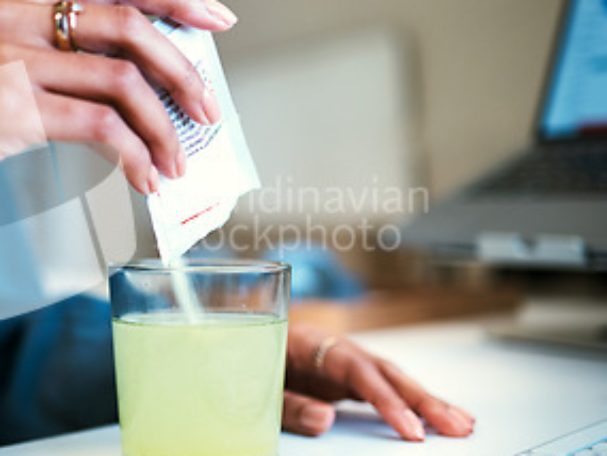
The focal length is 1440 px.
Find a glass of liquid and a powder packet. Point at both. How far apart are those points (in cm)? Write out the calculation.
Glass of liquid: pixel (199, 367), depth ≈ 61.1 cm
Powder packet: pixel (203, 154), depth ≈ 61.8 cm
Difference in the image plane ≈ 9.1 cm
Depth difference = 61.8 - 61.1 = 0.7 cm
Straight-line distance = sqrt(difference in the image plane^2 + depth difference^2) = sqrt(9.1^2 + 0.7^2) = 9.1 cm
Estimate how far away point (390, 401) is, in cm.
70.5
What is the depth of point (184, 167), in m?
0.608
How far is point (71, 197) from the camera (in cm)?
76.9
